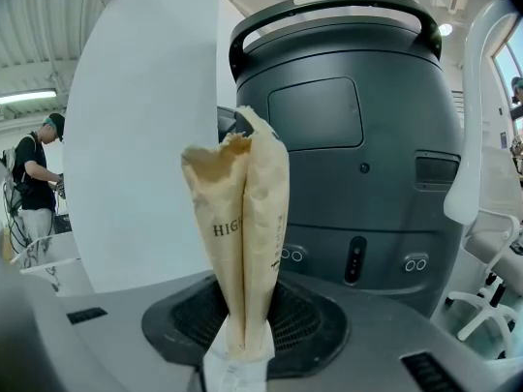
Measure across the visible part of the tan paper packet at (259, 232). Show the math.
Real size ≈ 2.0 cm
Edges: (243, 233), (285, 232)
Size in the image = √((285 − 243)² + (233 − 232)²) = 42 px
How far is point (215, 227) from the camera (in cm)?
6.3
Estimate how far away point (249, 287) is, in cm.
7.1
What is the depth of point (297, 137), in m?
0.234
